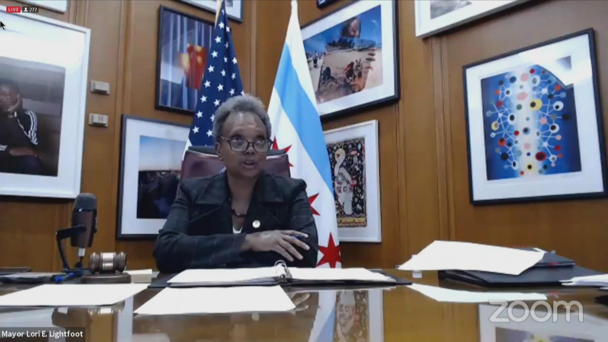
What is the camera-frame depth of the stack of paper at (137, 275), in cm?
112.9
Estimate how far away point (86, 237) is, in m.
1.227
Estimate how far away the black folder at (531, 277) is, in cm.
90.4
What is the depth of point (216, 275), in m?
0.916
